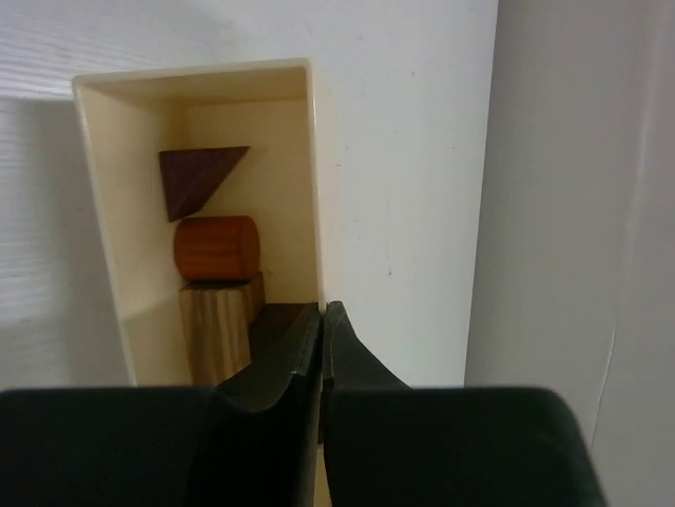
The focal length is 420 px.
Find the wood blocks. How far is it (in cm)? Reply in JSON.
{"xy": [217, 249], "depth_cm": 16.3}
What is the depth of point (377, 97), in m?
0.284
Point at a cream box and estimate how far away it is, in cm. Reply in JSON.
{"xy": [105, 211], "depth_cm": 13.5}
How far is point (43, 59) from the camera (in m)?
0.143
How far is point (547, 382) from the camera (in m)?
0.498
